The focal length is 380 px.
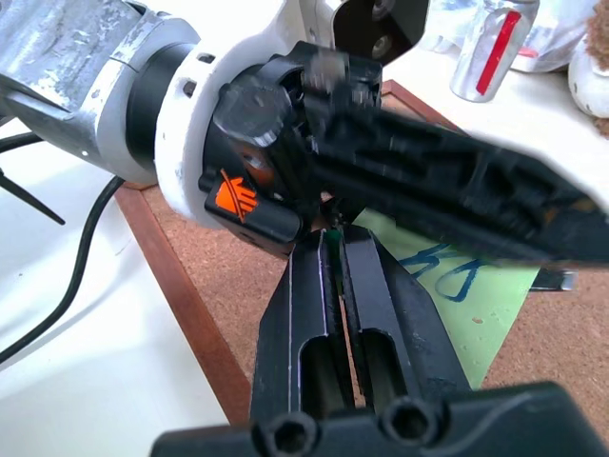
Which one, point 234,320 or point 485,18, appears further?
point 485,18

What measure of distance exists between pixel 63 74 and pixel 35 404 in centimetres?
17.9

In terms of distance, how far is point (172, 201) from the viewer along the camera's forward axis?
0.341 ft

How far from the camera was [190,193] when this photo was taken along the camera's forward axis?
101 mm

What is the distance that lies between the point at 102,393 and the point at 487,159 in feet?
0.708

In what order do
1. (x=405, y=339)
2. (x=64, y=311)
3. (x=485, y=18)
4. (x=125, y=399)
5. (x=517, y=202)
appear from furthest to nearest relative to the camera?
(x=485, y=18) > (x=64, y=311) > (x=125, y=399) > (x=517, y=202) > (x=405, y=339)

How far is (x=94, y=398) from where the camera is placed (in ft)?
0.650

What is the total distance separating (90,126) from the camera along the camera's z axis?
0.337 ft

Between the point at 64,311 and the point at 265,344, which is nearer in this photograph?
the point at 265,344

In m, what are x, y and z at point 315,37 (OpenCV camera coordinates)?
(0.004, -0.059, 0.116)

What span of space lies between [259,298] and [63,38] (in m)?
0.168

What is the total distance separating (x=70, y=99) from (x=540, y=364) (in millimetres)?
265

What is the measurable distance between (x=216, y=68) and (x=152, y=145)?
33 mm

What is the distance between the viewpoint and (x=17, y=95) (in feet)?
0.351

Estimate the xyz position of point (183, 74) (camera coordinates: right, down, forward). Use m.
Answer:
(-0.029, -0.037, 0.090)

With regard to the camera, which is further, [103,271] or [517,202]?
[103,271]

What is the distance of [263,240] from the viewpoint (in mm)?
102

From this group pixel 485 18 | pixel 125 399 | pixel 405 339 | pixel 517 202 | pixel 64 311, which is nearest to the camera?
pixel 405 339

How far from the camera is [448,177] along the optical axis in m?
0.084

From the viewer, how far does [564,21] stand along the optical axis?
369mm

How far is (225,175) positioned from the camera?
0.317 feet

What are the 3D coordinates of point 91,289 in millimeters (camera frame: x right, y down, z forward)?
(-132, 39, 235)
